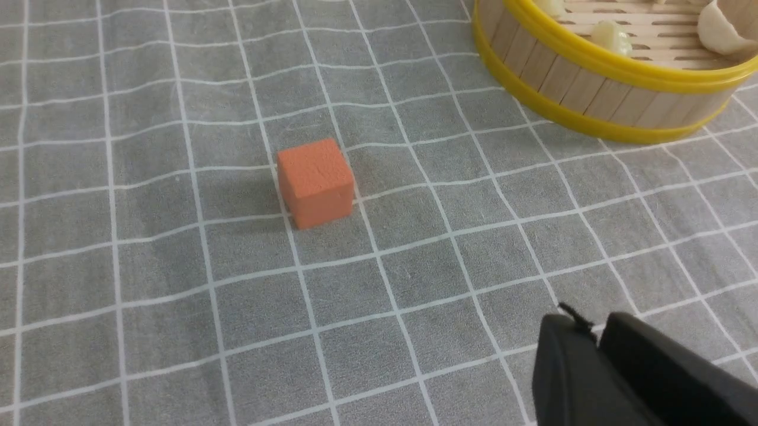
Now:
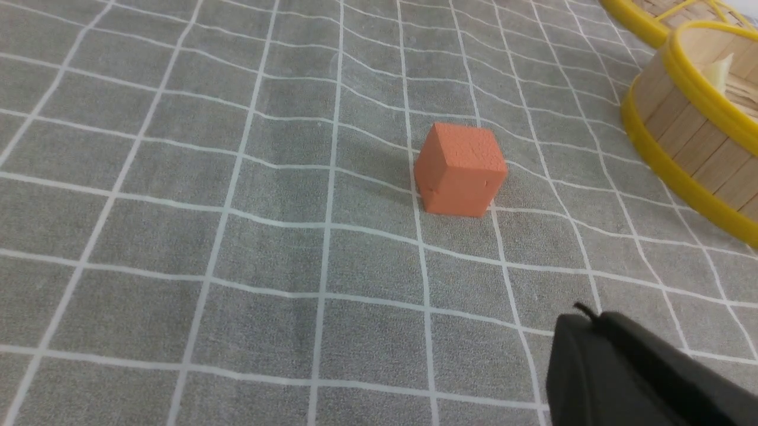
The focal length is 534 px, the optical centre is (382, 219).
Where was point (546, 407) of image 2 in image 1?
[427, 376]
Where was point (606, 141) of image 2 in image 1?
[459, 73]
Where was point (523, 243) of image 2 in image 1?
[391, 227]
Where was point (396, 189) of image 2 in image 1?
[266, 218]
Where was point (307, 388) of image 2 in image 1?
out of view
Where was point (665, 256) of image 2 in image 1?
[521, 185]
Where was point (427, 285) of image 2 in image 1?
[312, 305]
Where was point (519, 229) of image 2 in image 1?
[385, 214]
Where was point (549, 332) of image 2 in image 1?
[423, 305]
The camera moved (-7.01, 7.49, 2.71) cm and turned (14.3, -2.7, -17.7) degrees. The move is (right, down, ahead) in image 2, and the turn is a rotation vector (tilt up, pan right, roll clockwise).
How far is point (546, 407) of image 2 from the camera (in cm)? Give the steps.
In image 1: (427, 376)
Lens distortion: small
Corrected for the turn = (427, 376) rotated by (-14.3, 2.7, 17.7) degrees = (381, 546)
Shift in x = 381 - 546 = -165 px
Pixels from centre = 381 - 382 = -1 px
Depth = (focal length × move right - pixels from centre × move ahead) / shift = (534 × (-7.01) - (-1) × 2.71) / (-165) = (-3743.34 - (-2.71)) / (-165) = -3740.63 / (-165) = 22.7 cm
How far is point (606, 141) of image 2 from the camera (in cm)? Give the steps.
In image 1: (459, 73)
Lens distortion: small
Corrected for the turn = (459, 73) rotated by (-14.3, 2.7, 17.7) degrees = (502, 240)
Shift in x = 502 - 606 = -104 px
Pixels from centre = 502 - 382 = 120 px
Depth = (focal length × move right - pixels from centre × move ahead) / shift = (534 × (-7.01) - 120 × 2.71) / (-104) = (-3743.34 - 325.2) / (-104) = -4068.54 / (-104) = 39.1 cm
